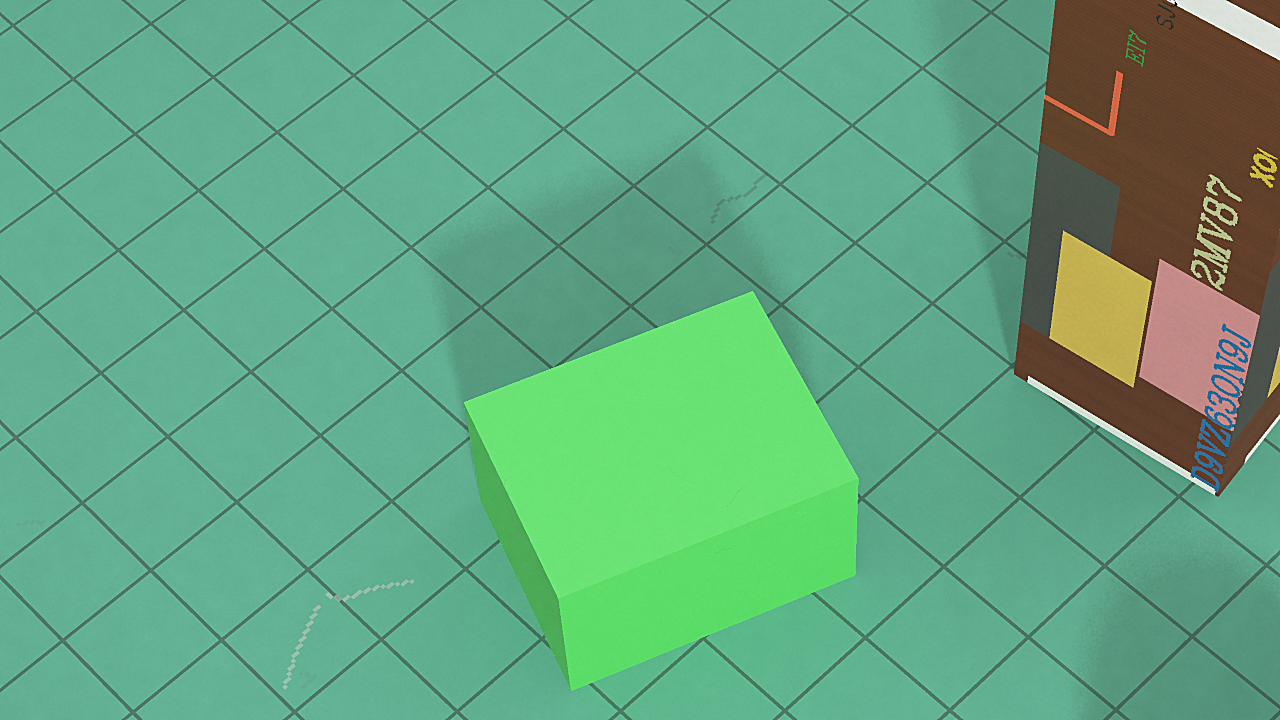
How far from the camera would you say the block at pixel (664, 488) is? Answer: 40.1 cm
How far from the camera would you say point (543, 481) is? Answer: 40.3 cm
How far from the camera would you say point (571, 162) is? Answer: 46.6 cm
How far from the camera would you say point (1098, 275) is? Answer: 40.6 cm
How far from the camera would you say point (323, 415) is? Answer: 44.2 cm
